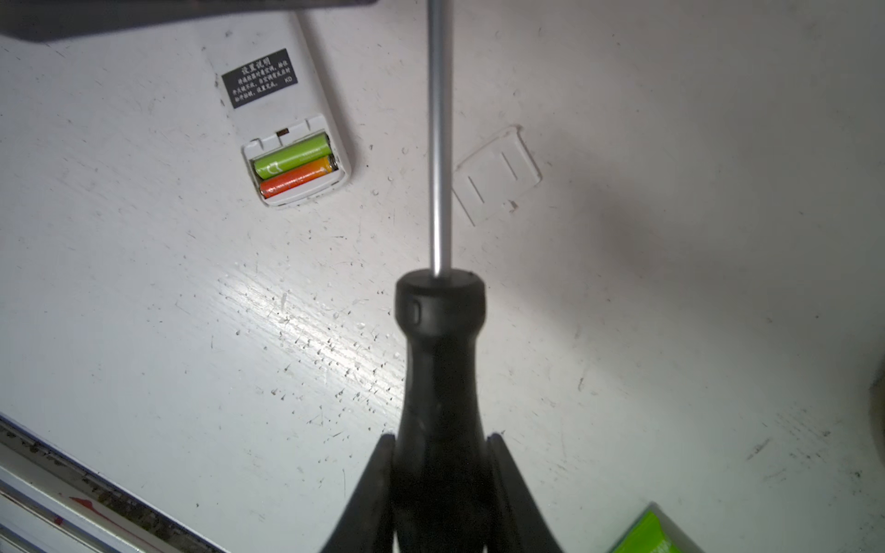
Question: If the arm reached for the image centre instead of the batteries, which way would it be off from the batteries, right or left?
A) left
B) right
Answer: B)

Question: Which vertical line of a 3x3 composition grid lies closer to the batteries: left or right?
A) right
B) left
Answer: B)

